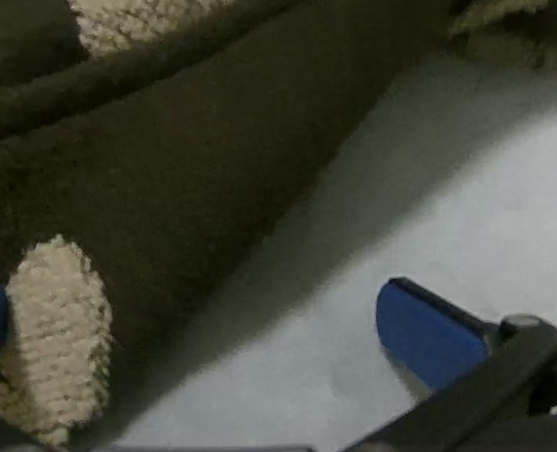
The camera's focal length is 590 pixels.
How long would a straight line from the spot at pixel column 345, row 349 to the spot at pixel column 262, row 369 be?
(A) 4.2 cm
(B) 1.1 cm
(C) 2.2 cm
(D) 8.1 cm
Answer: C
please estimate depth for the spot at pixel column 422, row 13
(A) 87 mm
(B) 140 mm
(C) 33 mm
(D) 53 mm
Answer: B
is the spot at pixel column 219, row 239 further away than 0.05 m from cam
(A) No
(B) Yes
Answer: B
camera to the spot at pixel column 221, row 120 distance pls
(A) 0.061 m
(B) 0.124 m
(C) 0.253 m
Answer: B
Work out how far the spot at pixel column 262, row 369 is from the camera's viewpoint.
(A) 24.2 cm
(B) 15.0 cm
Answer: B
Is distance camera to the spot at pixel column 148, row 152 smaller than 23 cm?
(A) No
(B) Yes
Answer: B
